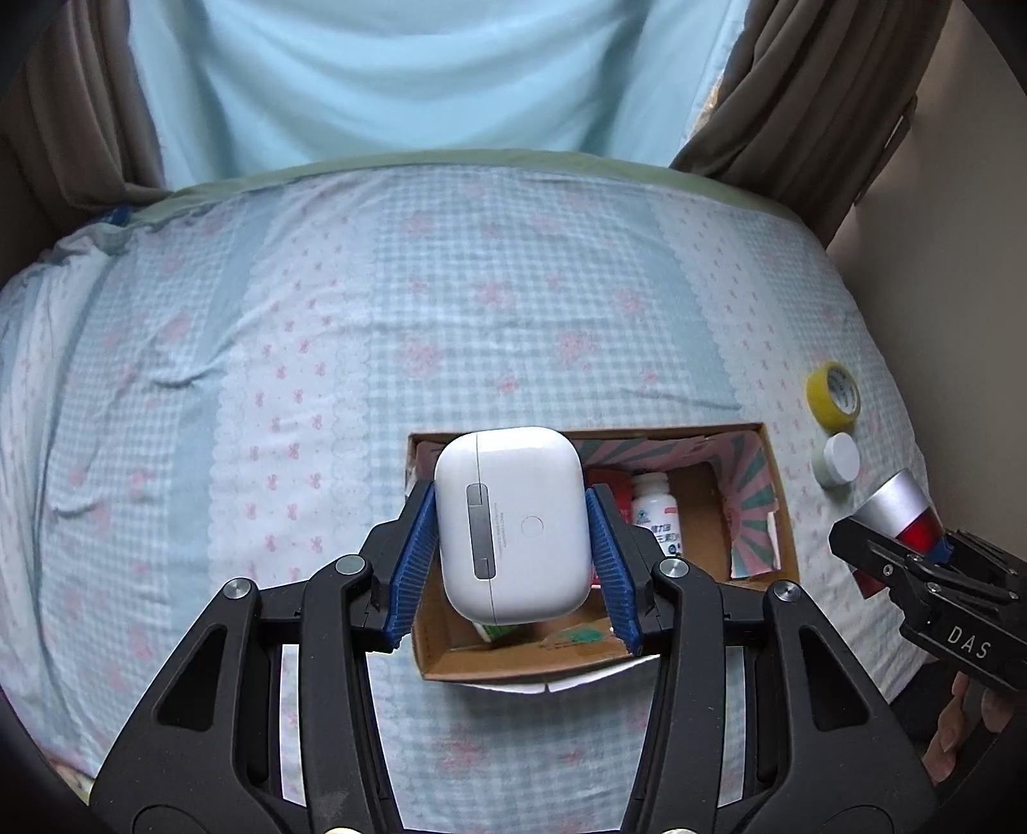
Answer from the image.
If one arm comes in from the left edge of the photo and another from the right, which arm is farther from the yellow tape roll at (x=836, y=407), left or right?
left
If an object sitting exactly at the photo's centre swapped places with the white lid at (x=839, y=450), which way would that object move, left or right?
right
Suppose the image were accidentally flipped left-to-right. On which side of centre would the white lid at (x=839, y=450) then be, left or right?
left
